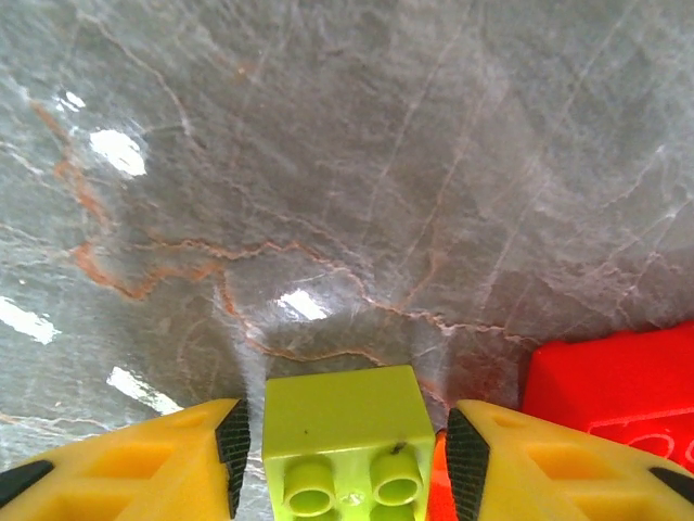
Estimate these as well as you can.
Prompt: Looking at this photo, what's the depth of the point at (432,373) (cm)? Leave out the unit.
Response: 9.5

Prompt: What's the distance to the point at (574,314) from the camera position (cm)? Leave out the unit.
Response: 9.1

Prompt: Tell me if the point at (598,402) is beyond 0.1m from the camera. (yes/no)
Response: No

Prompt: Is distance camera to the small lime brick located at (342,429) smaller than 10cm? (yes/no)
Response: Yes

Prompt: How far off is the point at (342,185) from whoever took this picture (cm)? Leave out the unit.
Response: 7.0

